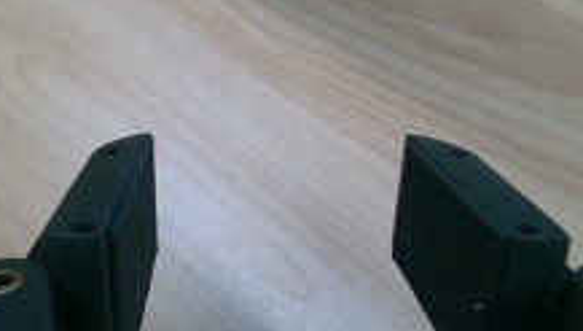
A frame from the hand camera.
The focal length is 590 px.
If I'm looking through this camera, how far away is the surface at <184, 246> in meters? Roughly is fine.
=> ~0.14 metres
The surface at <441, 316> and the surface at <184, 246>: distance in meters? Roughly is fine.
=> ~0.07 metres
Is the surface at <441, 316> set back farther from the camera than the surface at <14, 283>?
=> yep
If I drew a straight line from the surface at <361, 95> to the surface at <14, 283>, how long would it be in meters? Roughly is fine.
=> ~0.13 metres
For my depth test, please say which of the surface at <361, 95> and the surface at <264, 176> is the farther object.
=> the surface at <361, 95>
